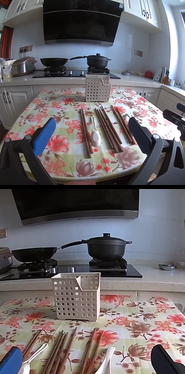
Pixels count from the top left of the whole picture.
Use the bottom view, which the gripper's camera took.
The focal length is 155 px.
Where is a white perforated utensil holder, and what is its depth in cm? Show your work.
Pixel: (77, 297)
Edges: (54, 297), (100, 297)
Apparent size = 100 - 54 = 46 px
Real size ≈ 15.0 cm
Depth = focal length · real size / apparent size = 155 · 15.0 / 46 = 50.5 cm
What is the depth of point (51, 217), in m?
1.019
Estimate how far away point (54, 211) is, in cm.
98.4
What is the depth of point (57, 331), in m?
0.458
